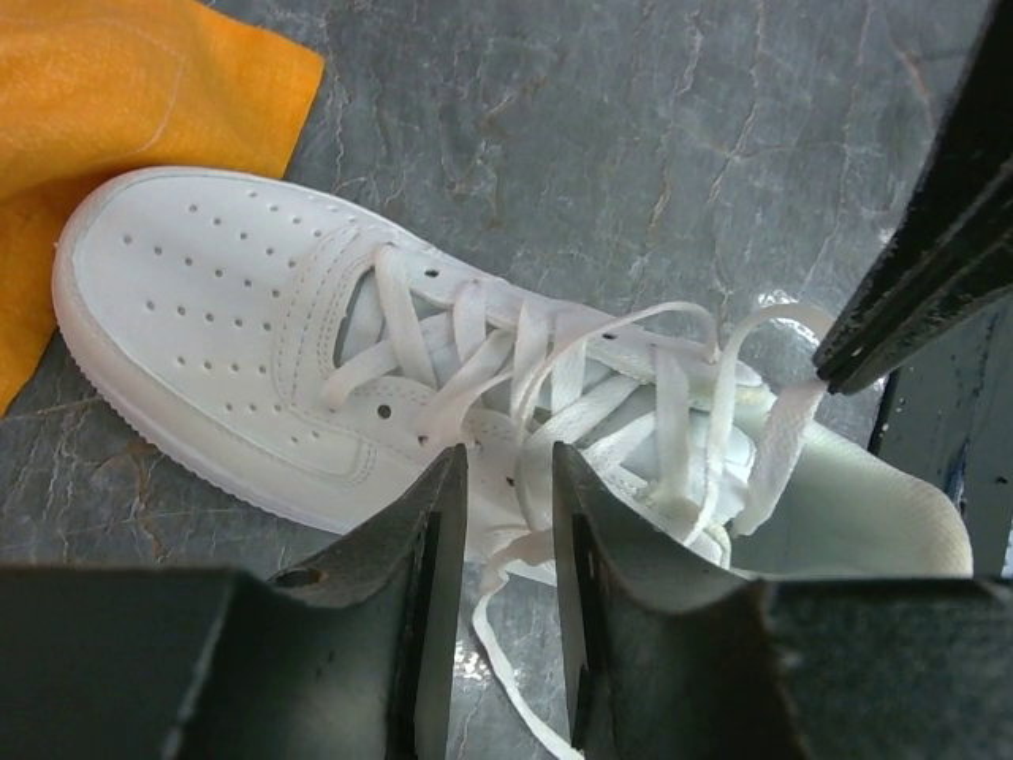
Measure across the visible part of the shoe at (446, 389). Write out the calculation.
Actual span ≈ 26.6 cm
Edges: (54, 295), (957, 513)
Span in the image = √((957 - 54)² + (513 - 295)²) = 929 px
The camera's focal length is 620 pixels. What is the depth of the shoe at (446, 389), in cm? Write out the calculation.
Distance = focal length × actual span / span in the image = 620 × 26.6 / 929 = 17.8 cm
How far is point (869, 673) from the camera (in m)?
0.030
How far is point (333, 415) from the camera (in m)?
0.166
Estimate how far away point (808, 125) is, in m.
0.329
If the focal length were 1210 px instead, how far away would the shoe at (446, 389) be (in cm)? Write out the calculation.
Distance = focal length × actual span / span in the image = 1210 × 26.6 / 929 = 34.6 cm
